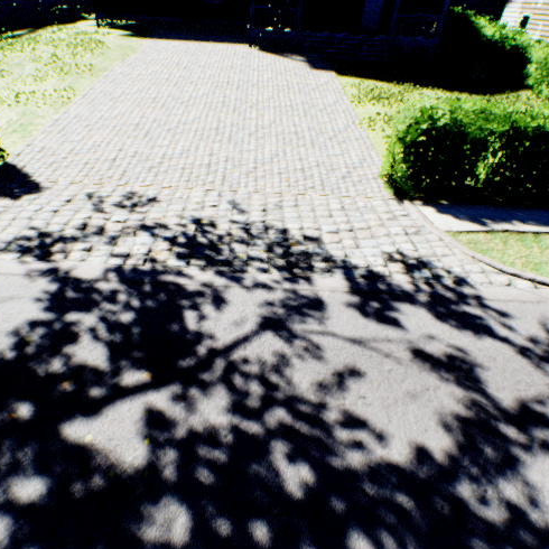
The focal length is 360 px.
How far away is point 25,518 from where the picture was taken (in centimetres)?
306

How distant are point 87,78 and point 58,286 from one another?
1275 cm

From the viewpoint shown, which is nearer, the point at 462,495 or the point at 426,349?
the point at 462,495

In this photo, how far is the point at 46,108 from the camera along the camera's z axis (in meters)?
11.9

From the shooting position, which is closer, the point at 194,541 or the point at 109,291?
the point at 194,541

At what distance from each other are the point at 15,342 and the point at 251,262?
12.0 ft

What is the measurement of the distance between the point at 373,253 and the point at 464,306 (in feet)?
5.75

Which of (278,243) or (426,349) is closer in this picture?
(426,349)

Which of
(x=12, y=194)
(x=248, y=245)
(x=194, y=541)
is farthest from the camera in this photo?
(x=12, y=194)

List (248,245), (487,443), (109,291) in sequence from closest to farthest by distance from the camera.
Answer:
1. (487,443)
2. (109,291)
3. (248,245)

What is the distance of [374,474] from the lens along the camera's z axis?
12.1 feet

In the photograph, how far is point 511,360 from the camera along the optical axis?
508 centimetres

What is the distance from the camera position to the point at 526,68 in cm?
1774

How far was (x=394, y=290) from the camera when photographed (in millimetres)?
6031

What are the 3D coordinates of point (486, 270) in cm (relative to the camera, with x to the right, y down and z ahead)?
(382, -7, 674)

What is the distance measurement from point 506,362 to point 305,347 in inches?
108

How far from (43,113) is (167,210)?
7873 millimetres

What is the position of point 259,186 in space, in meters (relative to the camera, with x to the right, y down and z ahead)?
(-0.40, -2.17, 8.86)

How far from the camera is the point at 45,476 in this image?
131 inches

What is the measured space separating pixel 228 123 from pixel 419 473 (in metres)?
11.0

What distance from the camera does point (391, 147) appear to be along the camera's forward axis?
9.03 meters

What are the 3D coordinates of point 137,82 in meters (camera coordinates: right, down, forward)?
(-5.56, -7.74, 14.17)

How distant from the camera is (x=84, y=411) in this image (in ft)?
12.7
